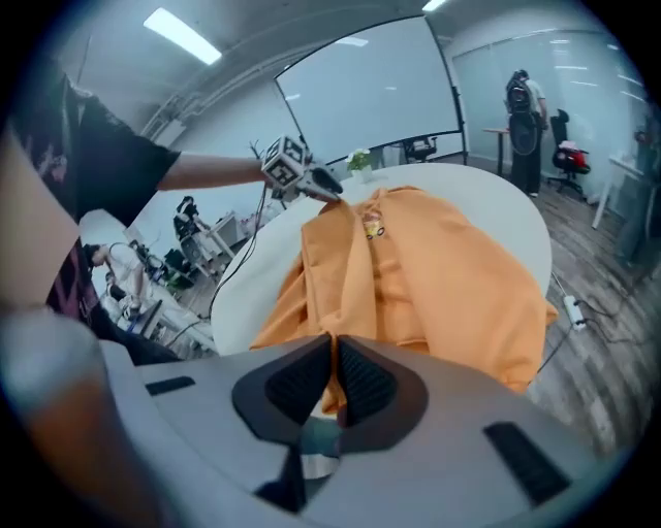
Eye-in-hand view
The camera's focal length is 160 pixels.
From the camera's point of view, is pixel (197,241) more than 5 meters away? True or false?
false

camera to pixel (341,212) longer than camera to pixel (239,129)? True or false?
false

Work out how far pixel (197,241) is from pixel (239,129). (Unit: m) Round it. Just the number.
2.2

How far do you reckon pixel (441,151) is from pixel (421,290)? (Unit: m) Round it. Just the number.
4.1

